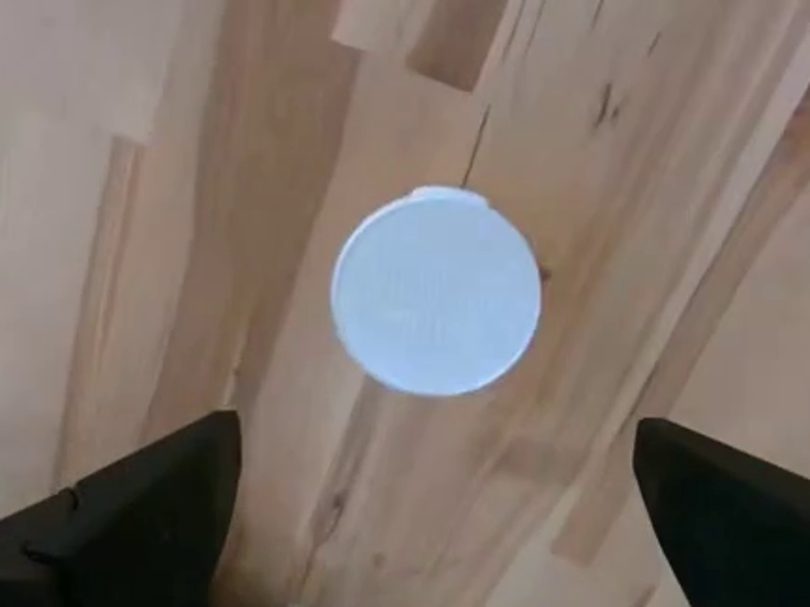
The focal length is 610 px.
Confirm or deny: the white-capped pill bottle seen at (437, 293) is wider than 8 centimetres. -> No
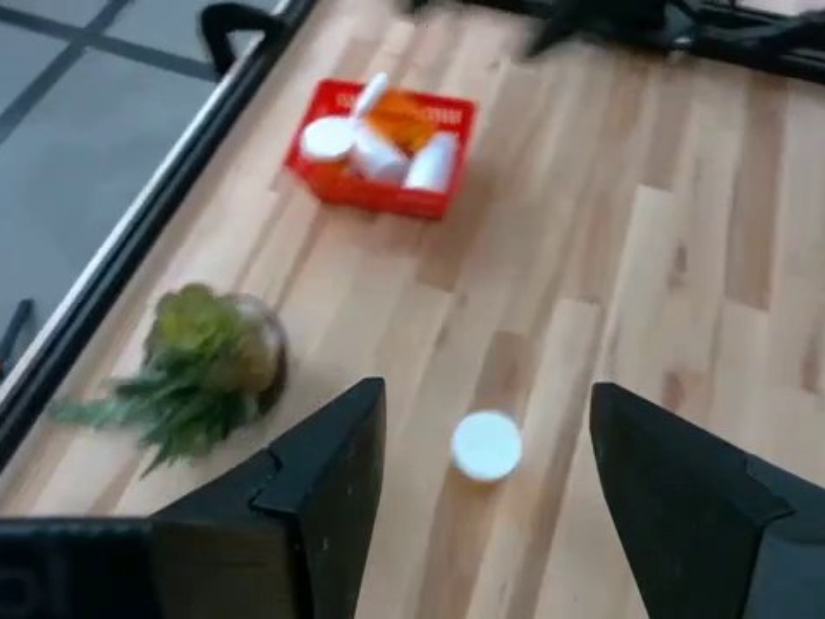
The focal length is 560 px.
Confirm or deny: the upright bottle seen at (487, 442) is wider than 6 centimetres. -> No
